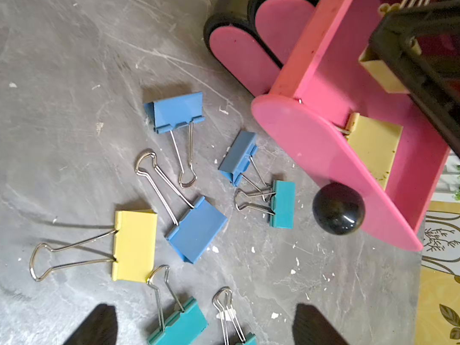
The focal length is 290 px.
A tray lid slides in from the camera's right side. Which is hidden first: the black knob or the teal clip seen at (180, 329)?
the black knob
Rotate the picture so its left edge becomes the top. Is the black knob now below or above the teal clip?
below
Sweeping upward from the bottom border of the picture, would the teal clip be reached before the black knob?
yes
